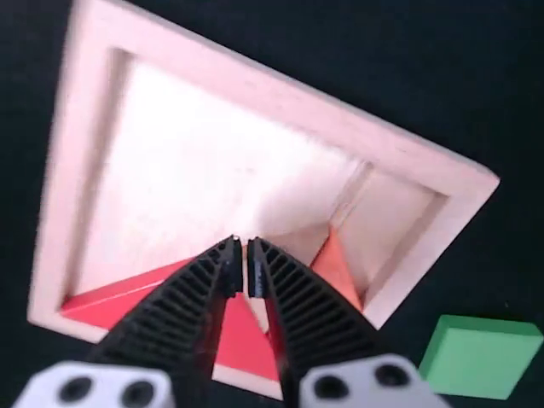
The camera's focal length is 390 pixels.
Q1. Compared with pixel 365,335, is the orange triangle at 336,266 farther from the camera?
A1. Yes.

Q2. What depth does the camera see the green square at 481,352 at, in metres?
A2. I'd say 0.151 m.

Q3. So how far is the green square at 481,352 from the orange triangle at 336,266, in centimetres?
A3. 7.1 cm

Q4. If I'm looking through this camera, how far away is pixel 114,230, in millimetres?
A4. About 136 mm from the camera.

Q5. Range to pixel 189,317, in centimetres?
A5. That's 9.4 cm.

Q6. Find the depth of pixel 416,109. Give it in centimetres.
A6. Depth: 11.6 cm.

